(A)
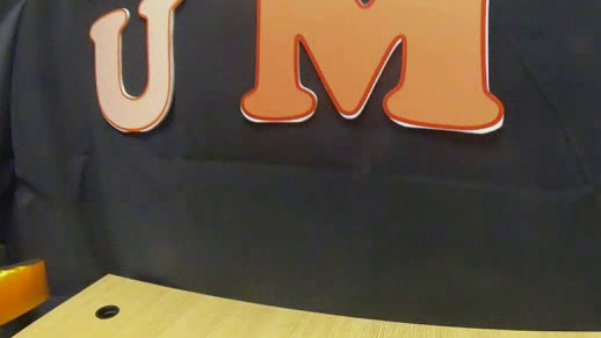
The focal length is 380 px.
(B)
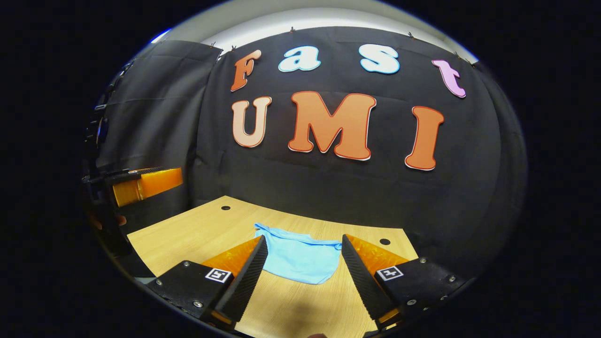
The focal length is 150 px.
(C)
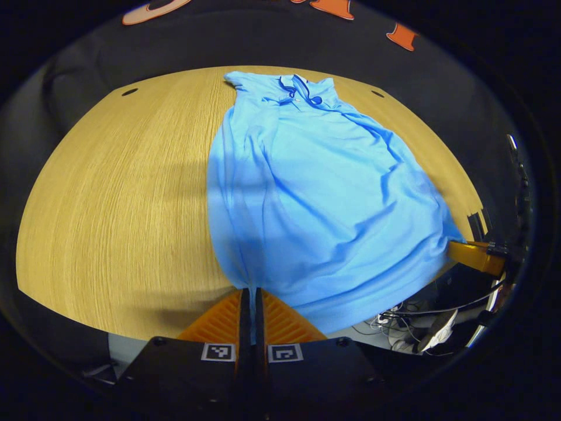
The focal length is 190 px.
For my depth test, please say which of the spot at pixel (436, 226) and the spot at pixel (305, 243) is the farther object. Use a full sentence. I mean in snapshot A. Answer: Comparing the spot at pixel (436, 226) with the spot at pixel (305, 243), the object at greater depth is the spot at pixel (305, 243).
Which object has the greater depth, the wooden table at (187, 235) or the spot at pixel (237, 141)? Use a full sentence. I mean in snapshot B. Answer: Comparing how far the wooden table at (187, 235) and the spot at pixel (237, 141) are from the camera, the farther is the spot at pixel (237, 141).
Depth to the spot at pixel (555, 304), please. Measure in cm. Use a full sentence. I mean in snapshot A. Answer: The spot at pixel (555, 304) sits 42.5 centimeters from the camera.
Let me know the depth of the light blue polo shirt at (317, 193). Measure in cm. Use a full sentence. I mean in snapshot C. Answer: In camera coordinates, the light blue polo shirt at (317, 193) has a depth of 19.2 centimeters.
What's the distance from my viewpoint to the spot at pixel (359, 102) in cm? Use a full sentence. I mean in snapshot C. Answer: From the lens, the spot at pixel (359, 102) is about 39.2 centimeters away.
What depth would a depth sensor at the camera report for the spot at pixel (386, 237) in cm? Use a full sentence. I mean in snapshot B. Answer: The depth at the spot at pixel (386, 237) is 51.9 centimeters.
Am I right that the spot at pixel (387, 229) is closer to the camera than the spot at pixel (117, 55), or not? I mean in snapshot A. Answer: Yes
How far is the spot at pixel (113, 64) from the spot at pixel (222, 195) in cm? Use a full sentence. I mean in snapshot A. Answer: The spot at pixel (222, 195) lies at a distance from the spot at pixel (113, 64) of about 38.0 centimeters.
